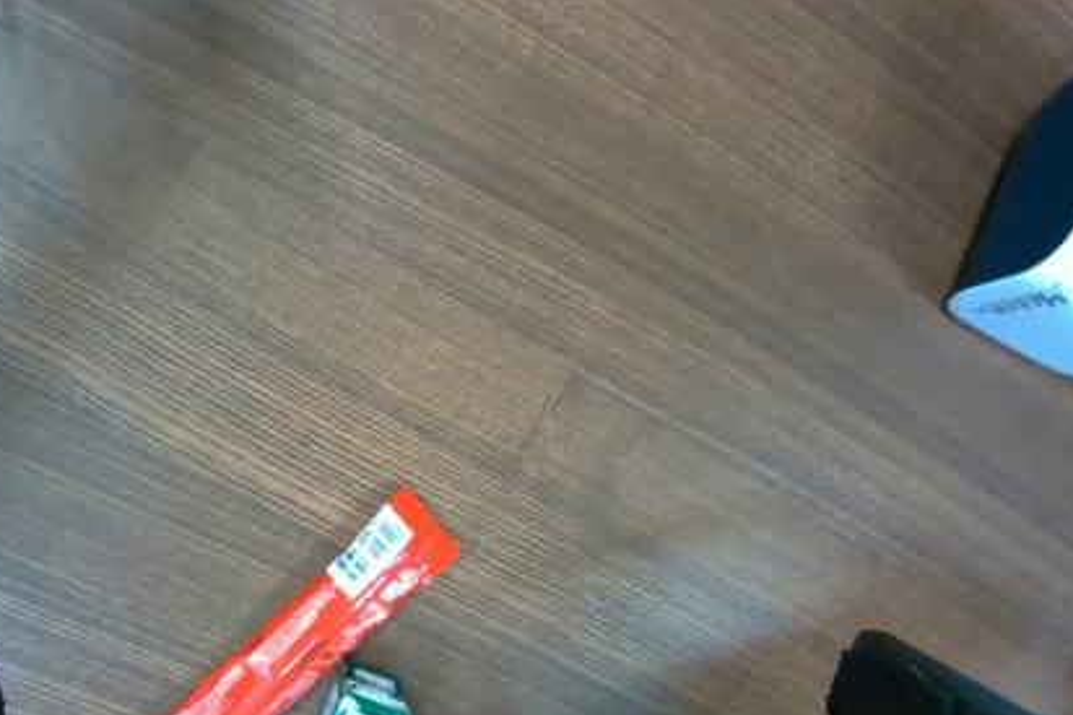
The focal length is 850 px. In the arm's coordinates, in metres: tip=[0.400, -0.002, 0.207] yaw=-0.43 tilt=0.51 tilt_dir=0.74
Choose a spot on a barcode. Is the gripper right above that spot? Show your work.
Barcode: pixel (385, 534)
Going straight down, the gripper lands at: (288, 480)
Gap right in the image ≈ 0.035 m
Gap up in the image ≈ -0.019 m
Image right, in the arm's axes = (cos(yaw), sin(yaw)) = (cos(-0.43), sin(-0.43)) = (0.909, -0.417)
Image up, in the arm's axes = (-sin(yaw), cos(yaw)) = (0.417, 0.909)
Move = gap right * image right + gap up * image up = 0.035 * (0.909, -0.417) + (-0.019) * (0.417, 0.909) = (0.024, -0.032) m
New position = tip + move = (0.400, -0.002) + (0.024, -0.032) = (0.424, -0.034) m
Distance to move = sqrt(0.024^2 + (-0.032)^2) = 0.040 m
Lined up (within 0.02 m)? 0.040 >= 0.02, so no
